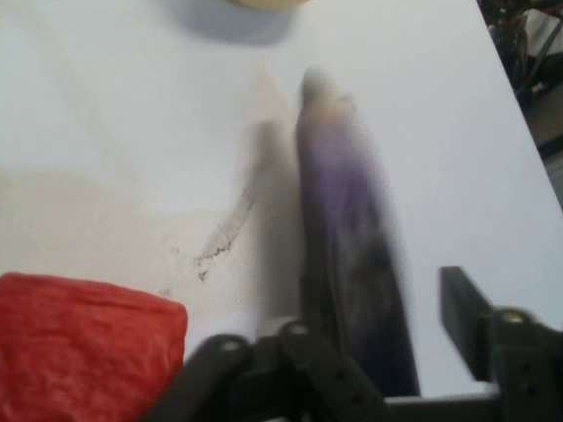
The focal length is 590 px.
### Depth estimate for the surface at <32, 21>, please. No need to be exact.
Roughly 24 centimeters from the viewpoint.

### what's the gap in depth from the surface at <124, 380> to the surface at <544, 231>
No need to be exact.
Around 18 centimeters, I think.

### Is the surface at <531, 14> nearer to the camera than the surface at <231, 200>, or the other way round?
The nearer one is the surface at <231, 200>.

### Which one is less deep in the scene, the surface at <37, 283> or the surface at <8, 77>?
The surface at <37, 283> is in front.

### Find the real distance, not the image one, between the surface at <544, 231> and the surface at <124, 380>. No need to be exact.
About 25 centimeters.

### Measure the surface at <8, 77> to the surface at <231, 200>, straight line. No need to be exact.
Straight line: 10 centimeters.

